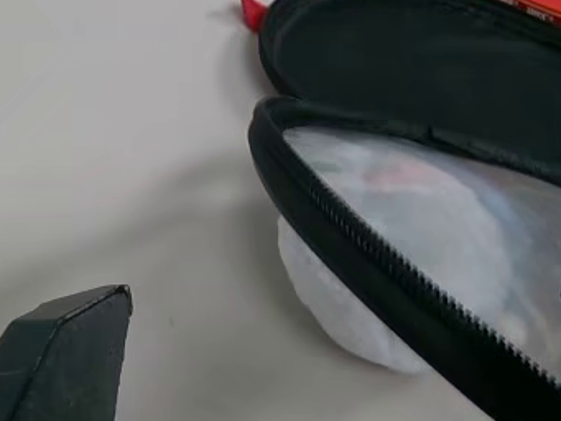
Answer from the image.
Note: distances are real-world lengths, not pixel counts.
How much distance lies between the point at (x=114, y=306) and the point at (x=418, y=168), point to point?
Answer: I get 4.3in.
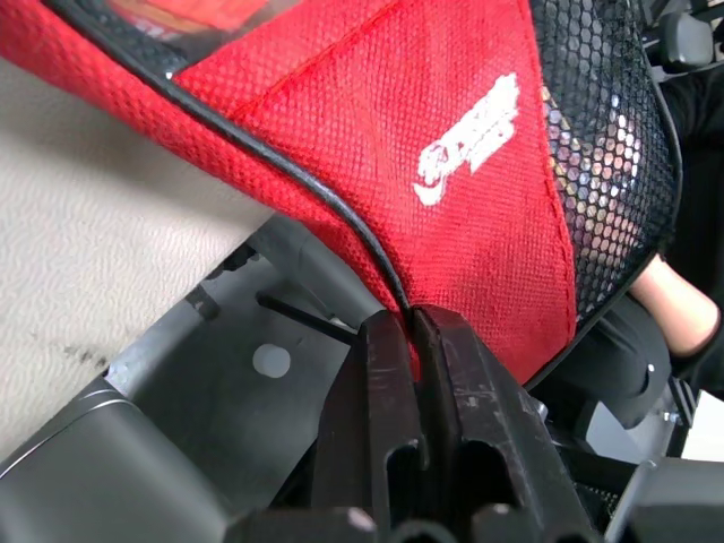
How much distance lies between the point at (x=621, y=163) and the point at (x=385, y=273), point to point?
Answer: I get 5.2in.
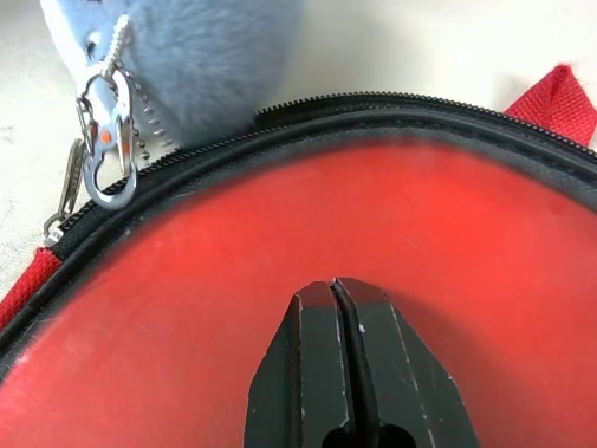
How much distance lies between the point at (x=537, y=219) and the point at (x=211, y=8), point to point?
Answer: I get 3.5in.
